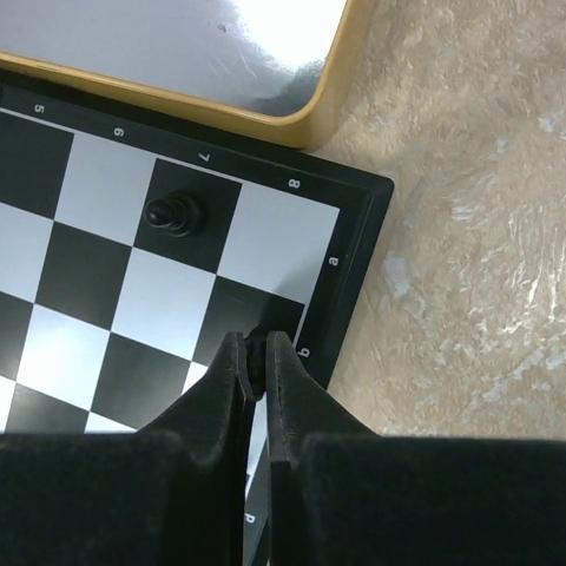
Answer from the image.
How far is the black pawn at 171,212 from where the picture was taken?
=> The camera is 157 millimetres from the black pawn at 171,212.
